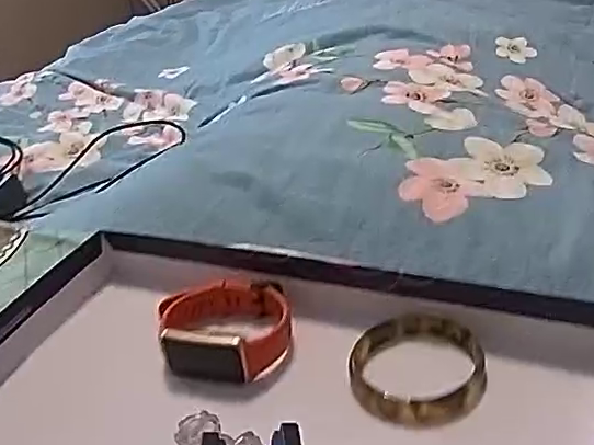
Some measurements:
Q: Teleop here, how wide is the orange smartwatch at column 212, row 356 so I can set the jaws in centimeters? No need to be exact.
A: The orange smartwatch at column 212, row 356 is roughly 6 cm across.
